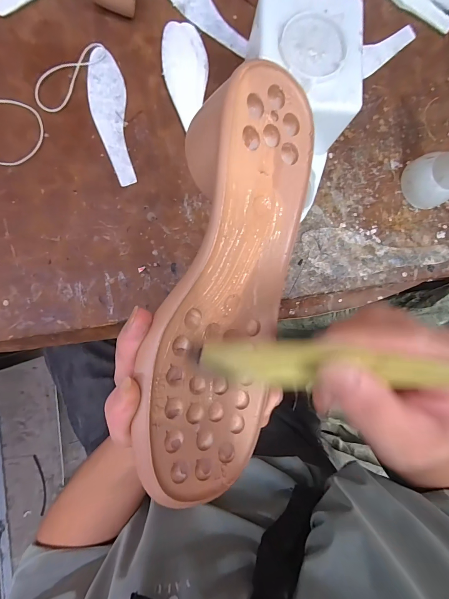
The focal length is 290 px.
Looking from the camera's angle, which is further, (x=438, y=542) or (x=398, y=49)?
(x=398, y=49)

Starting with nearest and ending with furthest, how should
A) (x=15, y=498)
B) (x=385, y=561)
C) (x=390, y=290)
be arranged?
(x=385, y=561), (x=390, y=290), (x=15, y=498)

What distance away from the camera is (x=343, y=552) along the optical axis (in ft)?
0.694

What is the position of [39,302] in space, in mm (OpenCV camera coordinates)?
(-220, 4, 345)

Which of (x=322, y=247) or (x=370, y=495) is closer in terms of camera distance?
(x=370, y=495)

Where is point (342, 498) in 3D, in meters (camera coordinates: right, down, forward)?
(0.101, 0.171, 0.249)

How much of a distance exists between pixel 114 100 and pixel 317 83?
24.5 centimetres

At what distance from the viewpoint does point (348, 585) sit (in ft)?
0.643

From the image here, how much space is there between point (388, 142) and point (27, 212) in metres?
0.480

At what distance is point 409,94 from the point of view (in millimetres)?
410

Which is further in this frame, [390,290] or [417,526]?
[390,290]

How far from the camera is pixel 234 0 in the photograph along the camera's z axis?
385mm

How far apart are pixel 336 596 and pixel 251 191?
0.266 meters

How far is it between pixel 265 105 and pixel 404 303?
1.520 ft

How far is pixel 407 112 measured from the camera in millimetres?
408

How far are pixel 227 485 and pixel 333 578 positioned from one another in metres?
0.115

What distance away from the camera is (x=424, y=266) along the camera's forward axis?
40.5 centimetres

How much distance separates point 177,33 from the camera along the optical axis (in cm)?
36.3

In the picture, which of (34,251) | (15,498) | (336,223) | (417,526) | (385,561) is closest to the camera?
(385,561)

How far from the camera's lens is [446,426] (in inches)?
5.37

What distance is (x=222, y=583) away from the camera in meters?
0.213

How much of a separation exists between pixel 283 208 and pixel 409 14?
481mm

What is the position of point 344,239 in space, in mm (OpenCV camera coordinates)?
(161, -81, 391)
